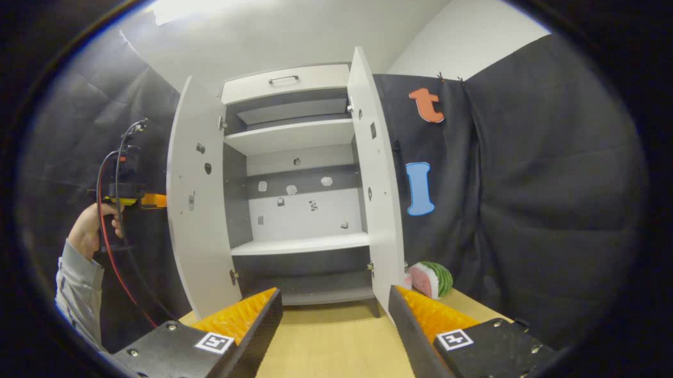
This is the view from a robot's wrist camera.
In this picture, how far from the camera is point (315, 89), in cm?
Looks like 66.3 cm.
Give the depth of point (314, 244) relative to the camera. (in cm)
I'd say 67.5 cm.
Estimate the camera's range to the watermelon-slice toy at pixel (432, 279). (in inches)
Approximately 27.9 in.
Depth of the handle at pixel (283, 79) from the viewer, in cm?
The depth is 64.4 cm.
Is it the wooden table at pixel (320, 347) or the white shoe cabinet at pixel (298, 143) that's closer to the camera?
The wooden table is in front.
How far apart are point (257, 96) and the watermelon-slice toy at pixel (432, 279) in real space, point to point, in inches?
It's about 41.5 in.
